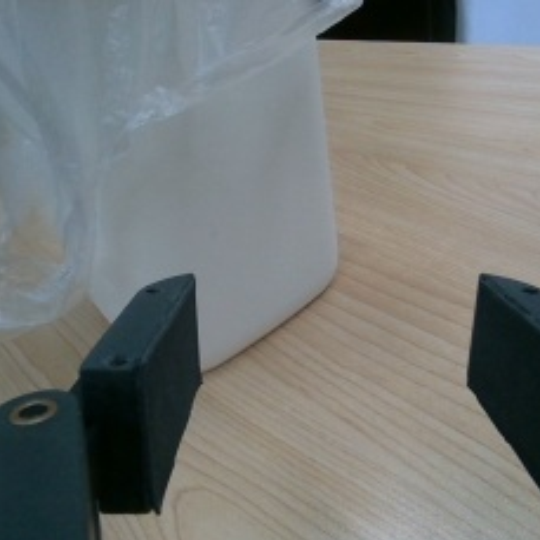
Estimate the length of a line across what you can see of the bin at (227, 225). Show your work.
True size ≈ 11.0 cm
Opposite edges: (90, 296), (328, 165)
Size in the image = √((328 − 90)² + (296 − 165)²) = 272 px
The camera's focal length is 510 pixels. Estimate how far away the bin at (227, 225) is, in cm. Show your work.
Depth = focal length × true size / size in the image = 510 × 11.0 / 272 = 20.6 cm
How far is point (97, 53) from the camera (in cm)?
13.1
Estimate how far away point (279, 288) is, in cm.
21.9
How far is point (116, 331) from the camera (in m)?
0.08
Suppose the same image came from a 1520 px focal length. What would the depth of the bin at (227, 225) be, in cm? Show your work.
Depth = focal length × true size / size in the image = 1520 × 11.0 / 272 = 61.5 cm
